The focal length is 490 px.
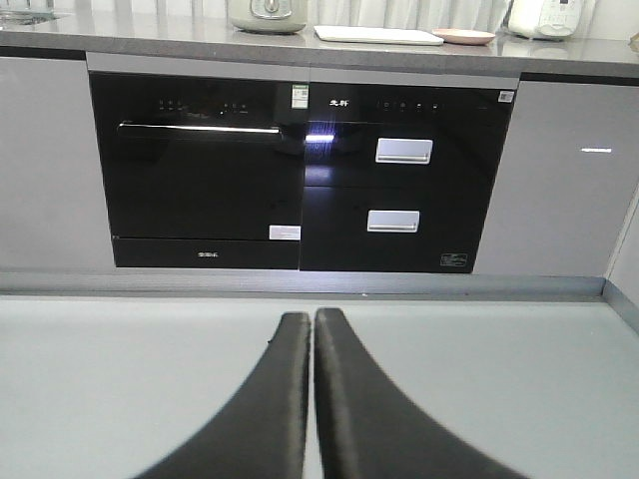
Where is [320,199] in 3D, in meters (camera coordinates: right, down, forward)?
(0.041, -0.060, 1.538)

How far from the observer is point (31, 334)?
143.6 cm

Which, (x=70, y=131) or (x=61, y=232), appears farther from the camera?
(x=61, y=232)

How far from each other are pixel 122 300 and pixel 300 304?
1.906 feet

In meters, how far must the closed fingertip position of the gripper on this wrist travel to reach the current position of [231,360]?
1.38

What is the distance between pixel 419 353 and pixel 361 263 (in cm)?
34.1

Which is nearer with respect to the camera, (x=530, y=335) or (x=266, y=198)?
(x=266, y=198)

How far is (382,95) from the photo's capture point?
139.7 cm

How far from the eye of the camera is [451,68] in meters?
1.39

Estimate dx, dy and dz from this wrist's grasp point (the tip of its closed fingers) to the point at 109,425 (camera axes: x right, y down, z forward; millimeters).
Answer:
(-467, 458, 1050)

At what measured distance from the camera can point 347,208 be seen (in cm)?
156.2

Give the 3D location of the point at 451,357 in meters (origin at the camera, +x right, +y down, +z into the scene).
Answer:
(0.436, 0.424, 1.508)

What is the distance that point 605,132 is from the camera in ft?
4.78

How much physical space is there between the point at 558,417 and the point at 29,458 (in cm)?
129.6

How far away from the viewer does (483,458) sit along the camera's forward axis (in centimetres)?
6.9

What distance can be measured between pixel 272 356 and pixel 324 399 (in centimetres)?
1.5

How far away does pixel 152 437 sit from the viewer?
45.20 inches

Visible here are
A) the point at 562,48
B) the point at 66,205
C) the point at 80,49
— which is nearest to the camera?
the point at 80,49

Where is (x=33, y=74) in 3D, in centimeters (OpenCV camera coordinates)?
(-70.9, -37.2, 128.6)

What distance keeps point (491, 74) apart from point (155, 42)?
0.92 meters

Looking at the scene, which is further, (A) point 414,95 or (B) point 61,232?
(B) point 61,232

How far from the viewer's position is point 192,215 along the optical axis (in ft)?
5.06

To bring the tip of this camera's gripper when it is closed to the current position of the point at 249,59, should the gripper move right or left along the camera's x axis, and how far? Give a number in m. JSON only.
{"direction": "left", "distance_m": 0.157}

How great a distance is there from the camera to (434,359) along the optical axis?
4.899ft

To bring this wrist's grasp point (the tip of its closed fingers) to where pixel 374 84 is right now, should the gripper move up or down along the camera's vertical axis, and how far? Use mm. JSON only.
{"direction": "up", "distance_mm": 404}

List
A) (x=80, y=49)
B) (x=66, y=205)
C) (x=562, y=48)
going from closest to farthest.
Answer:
(x=80, y=49)
(x=66, y=205)
(x=562, y=48)
